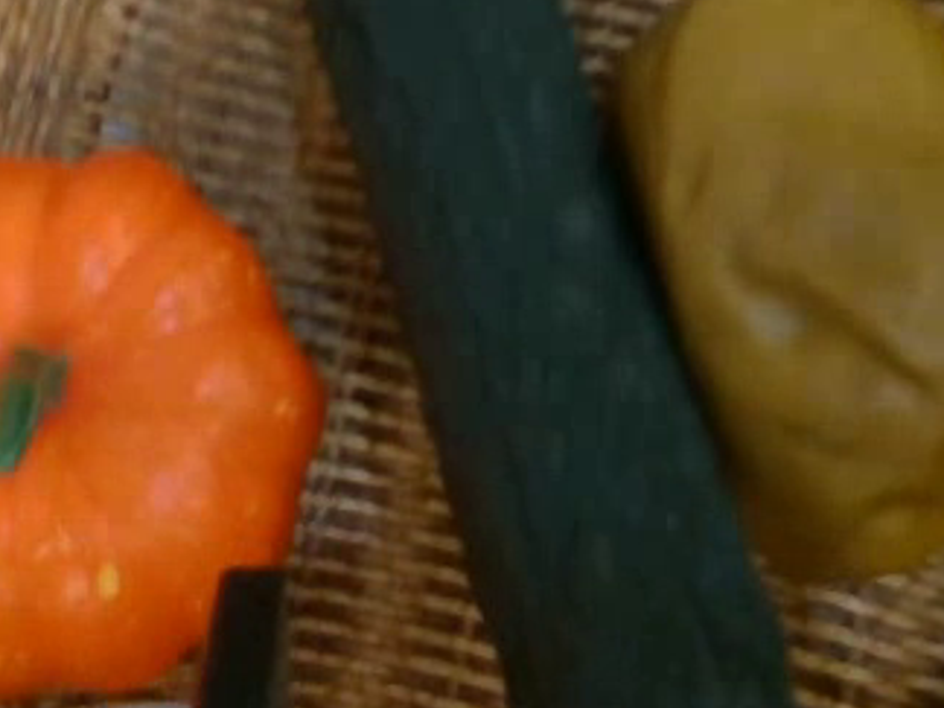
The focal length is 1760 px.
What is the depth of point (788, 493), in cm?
23.6
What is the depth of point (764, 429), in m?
0.23
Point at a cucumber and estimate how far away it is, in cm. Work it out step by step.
Position in the image: (488, 193)
Endpoints: (398, 286), (619, 221)
Size in the image = sqrt((619 - 398)**2 + (286 - 221)**2) = 230 px
Physical size ~ 3.2 cm
Depth = focal length * physical size / size in the image = 1760 * 3.2 / 230 = 24.5 cm
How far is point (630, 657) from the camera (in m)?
0.22
